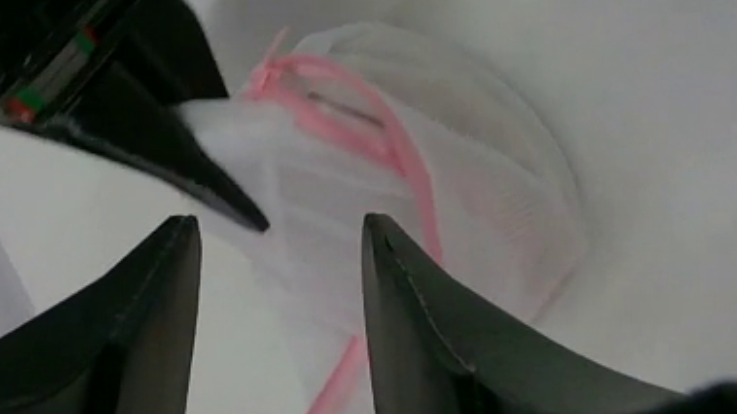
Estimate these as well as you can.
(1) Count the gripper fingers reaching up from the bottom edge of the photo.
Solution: Two fingers
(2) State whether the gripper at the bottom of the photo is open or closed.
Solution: It's open
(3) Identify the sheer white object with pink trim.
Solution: It looks like a sheer white fabric pouch or bag with a pink ribbon or drawstring.
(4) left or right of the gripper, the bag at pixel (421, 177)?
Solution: Right.
